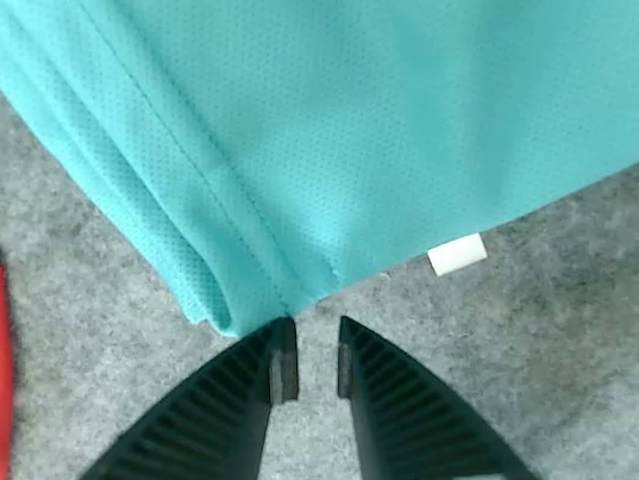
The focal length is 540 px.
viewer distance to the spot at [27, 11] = 10.3 cm
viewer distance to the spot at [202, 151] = 12.3 cm
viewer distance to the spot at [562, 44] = 11.8 cm
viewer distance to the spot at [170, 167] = 12.1 cm
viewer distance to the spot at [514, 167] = 13.0 cm
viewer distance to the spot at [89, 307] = 13.8 cm
